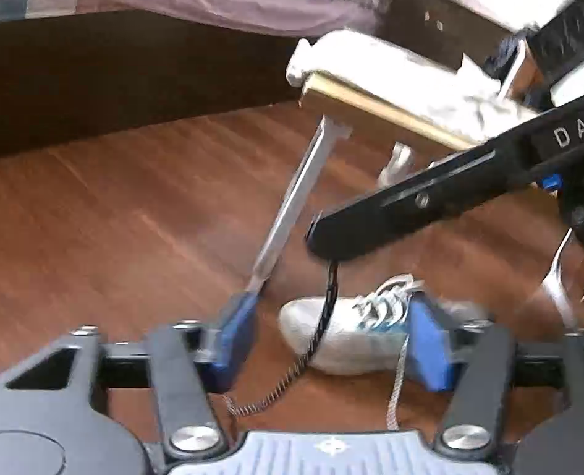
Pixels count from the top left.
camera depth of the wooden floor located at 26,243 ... 0.54 m
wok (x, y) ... no wok visible
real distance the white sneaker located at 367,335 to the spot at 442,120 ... 0.26 m
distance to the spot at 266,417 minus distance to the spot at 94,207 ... -0.18 m
